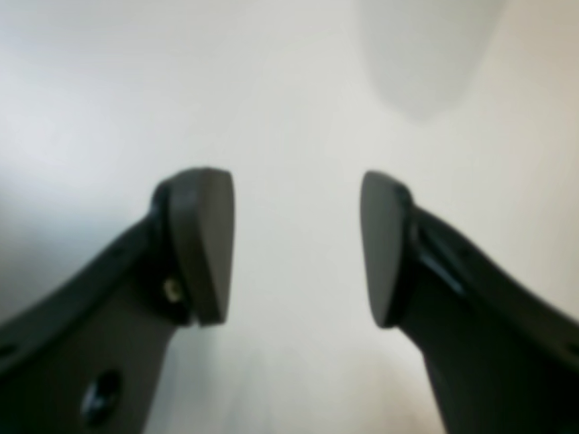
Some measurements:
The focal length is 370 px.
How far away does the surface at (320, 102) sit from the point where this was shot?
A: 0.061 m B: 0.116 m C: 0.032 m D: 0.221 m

D

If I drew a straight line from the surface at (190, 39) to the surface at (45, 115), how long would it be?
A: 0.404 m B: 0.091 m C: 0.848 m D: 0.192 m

B

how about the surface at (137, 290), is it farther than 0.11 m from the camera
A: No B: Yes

A

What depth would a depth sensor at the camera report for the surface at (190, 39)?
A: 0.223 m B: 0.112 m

A

